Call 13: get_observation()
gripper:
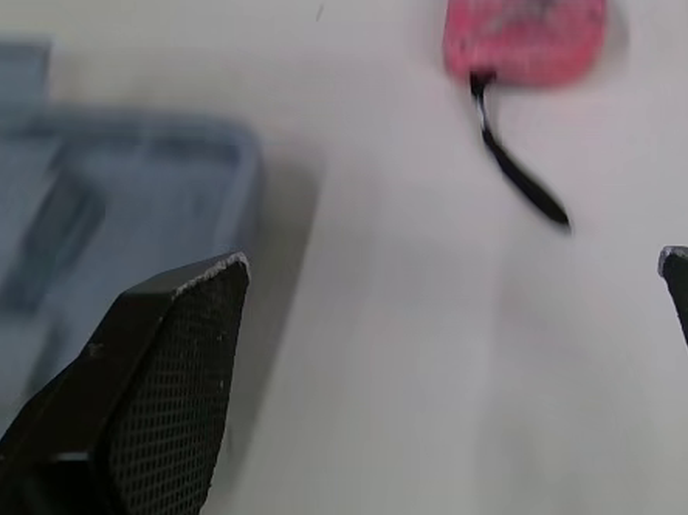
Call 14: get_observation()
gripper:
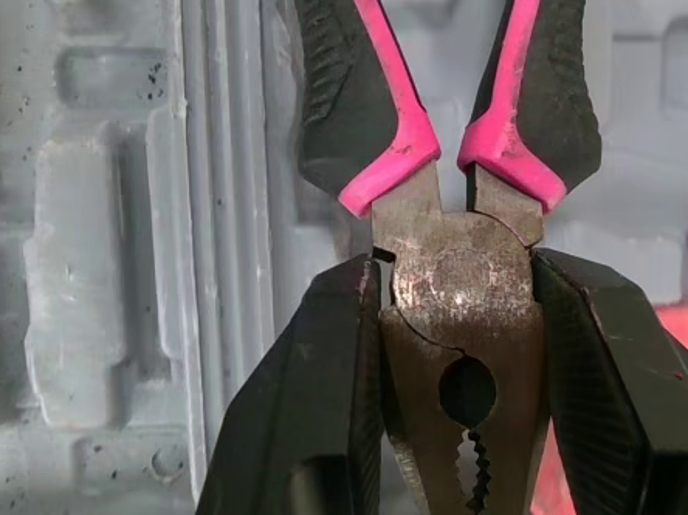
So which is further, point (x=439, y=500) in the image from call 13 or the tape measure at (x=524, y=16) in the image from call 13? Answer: the tape measure at (x=524, y=16) in the image from call 13
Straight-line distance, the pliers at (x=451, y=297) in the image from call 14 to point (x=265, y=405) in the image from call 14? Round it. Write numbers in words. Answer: three centimetres
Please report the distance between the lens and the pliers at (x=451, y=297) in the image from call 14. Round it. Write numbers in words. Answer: nine centimetres
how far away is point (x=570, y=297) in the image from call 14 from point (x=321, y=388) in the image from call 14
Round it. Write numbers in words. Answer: three centimetres
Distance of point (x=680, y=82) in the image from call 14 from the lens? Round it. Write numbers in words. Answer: thirteen centimetres
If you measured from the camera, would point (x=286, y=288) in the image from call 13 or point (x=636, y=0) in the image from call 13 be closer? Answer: point (x=286, y=288) in the image from call 13
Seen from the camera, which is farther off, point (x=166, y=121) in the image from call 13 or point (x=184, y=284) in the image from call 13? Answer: point (x=166, y=121) in the image from call 13
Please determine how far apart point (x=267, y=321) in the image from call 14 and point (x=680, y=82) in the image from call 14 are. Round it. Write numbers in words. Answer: eleven centimetres
